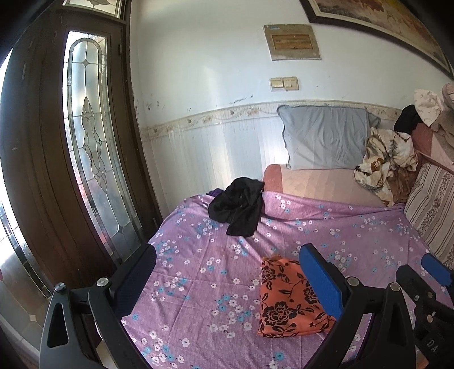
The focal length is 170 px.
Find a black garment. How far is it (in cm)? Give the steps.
Position in the image: (238, 205)
Endpoints: (212, 199), (260, 212)
Size in the image = sqrt((260 - 212)**2 + (212 - 199)**2) = 50 px
Actual size ~ 26.2 cm
Depth = focal length * actual size / size in the image = 170 * 26.2 / 50 = 89.1 cm
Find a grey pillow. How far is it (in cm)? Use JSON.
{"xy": [322, 137], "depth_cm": 80.3}
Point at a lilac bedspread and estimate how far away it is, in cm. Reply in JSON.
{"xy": [194, 317], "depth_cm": 39.1}
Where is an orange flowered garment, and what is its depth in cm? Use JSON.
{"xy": [292, 310], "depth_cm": 32.5}
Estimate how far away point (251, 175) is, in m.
1.12
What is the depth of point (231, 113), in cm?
98.4
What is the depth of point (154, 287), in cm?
49.8
